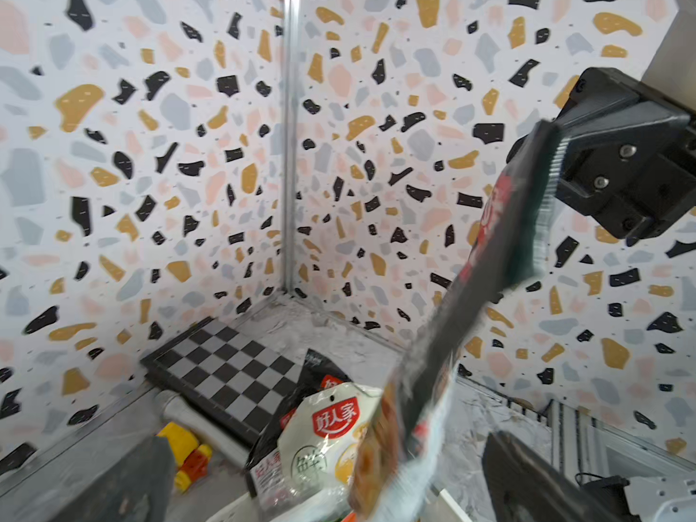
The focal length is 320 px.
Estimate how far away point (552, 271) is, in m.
0.622
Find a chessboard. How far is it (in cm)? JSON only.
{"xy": [234, 378], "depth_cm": 63.0}
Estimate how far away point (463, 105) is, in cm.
61.1
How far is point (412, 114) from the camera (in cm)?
66.3
